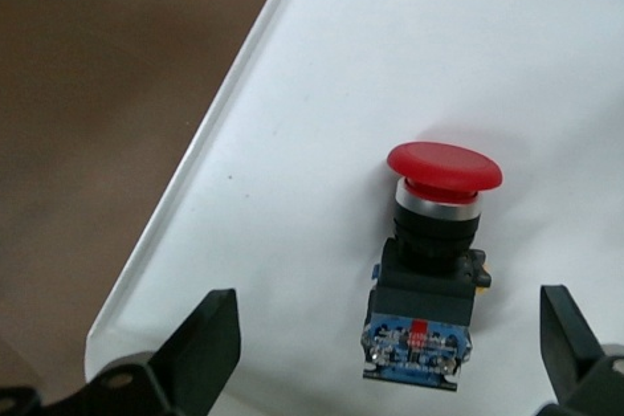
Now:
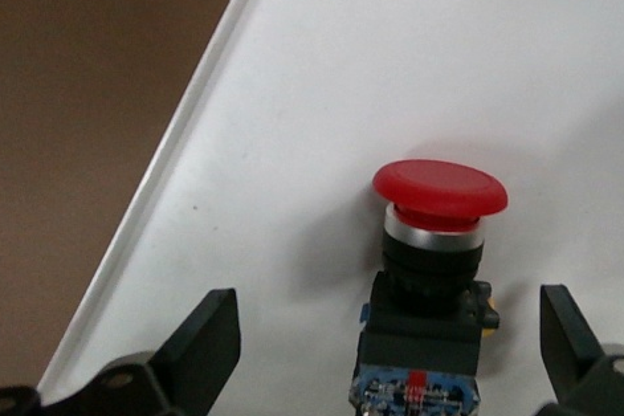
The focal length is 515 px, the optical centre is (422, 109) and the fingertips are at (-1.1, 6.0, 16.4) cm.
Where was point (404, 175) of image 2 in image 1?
[414, 154]
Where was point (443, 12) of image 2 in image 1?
[452, 14]
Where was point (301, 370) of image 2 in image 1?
[319, 317]
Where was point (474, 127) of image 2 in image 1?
[477, 115]
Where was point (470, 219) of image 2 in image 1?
[470, 193]
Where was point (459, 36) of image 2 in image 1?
[466, 35]
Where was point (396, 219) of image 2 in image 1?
[406, 191]
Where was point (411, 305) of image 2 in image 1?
[417, 265]
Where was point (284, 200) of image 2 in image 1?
[308, 172]
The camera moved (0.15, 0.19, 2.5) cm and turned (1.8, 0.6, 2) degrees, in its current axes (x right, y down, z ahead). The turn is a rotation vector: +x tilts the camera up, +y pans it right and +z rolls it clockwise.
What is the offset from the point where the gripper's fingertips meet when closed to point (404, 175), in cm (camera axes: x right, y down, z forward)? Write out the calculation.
Same point in image 1: (414, 154)
Lens distortion: small
Without the rotation = (414, 154) rotated by (-1.8, -0.6, -2) degrees = (410, 171)
Disparity in x = 410 - 404 = 6 px, too small to triangulate
Depth by eye ≈ 15.2 cm
Right of the camera = (x - centre x) × depth / focal length = (404 - 422) × 15.2 / 515 = -0.5 cm
Down from the camera = (y - centre y) × depth / focal length = (175 - 109) × 15.2 / 515 = 1.9 cm
From the fingertips = (right, down, depth) - fingertips = (-0.5, 1.9, 15.2) - (-1.1, 6.0, 16.4) = (0.6, -4.1, -1.2) cm
Between the fingers? no
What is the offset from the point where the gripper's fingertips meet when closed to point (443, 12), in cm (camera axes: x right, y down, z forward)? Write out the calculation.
Same point in image 1: (452, 14)
Lens distortion: small
Without the rotation = (452, 14) rotated by (-1.8, -0.6, -2) degrees = (443, 30)
Disparity in y = 30 - 12 = 18 px
Pixels from centre = 30 - 109 = -79 px
Depth = (focal length × move down - pixels from centre × move ahead) / disparity = (515 × 0.19 - (-79) × 2.5) / 18 = (97.85 - (-197.5)) / 18 = 295.35 / 18 = 16.4 cm
Right of the camera = (x - centre x) × depth / focal length = (443 - 422) × 16.4 / 515 = 0.7 cm
Down from the camera = (y - centre y) × depth / focal length = (12 - 109) × 16.4 / 515 = -3.1 cm
From the fingertips = (right, down, depth) - fingertips = (0.7, -3.1, 16.4) - (-1.1, 6.0, 16.4) = (1.8, -9.1, 0.0) cm
Between the fingers? no
